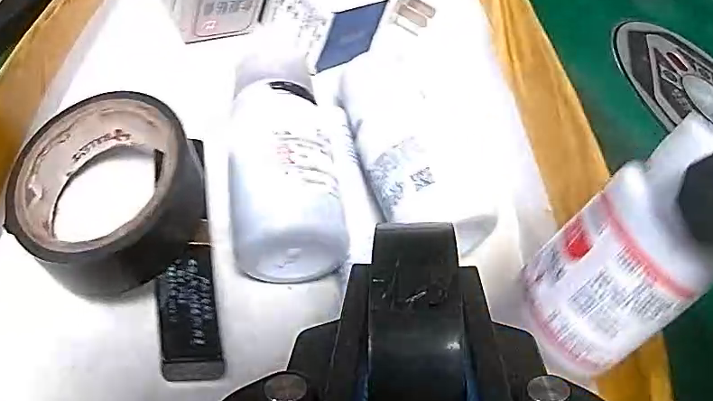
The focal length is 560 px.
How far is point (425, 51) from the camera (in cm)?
27.1
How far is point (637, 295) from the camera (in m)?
0.113
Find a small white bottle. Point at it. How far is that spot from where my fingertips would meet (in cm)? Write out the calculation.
Where the fingertips would meet: at (408, 281), depth ~ 13.1 cm
Small white bottle: at (290, 228), depth ~ 14.1 cm
Forward = object depth - fingertip depth = 14.1 - 13.1 = 1.0 cm
Right of the fingertips ~ -3.1 cm
Down from the fingertips ~ -1.1 cm
Straight-line distance = sqrt(forward**2 + right**2 + down**2) = sqrt(1.0**2 + (-3.1)**2 + (-1.1)**2) = 3.4 cm
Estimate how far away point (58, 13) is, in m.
0.153
